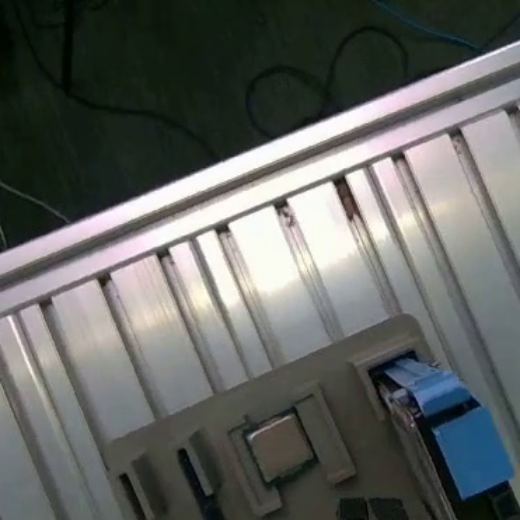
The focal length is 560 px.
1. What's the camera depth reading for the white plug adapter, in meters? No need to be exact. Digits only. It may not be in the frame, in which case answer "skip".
skip
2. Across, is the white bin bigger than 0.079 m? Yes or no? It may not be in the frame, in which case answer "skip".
skip
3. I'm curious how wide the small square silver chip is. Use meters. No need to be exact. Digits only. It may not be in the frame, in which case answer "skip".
0.03
